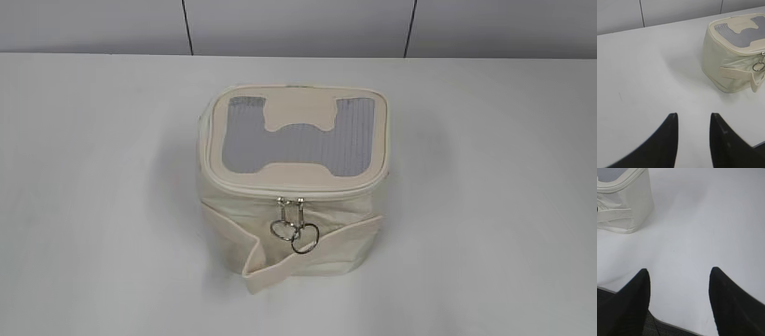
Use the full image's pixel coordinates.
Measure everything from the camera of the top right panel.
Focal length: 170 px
Relative to the gripper, how far over to the left or right is the bag at x=742, y=52?
a) 4 inches to the left b) 4 inches to the right
=> b
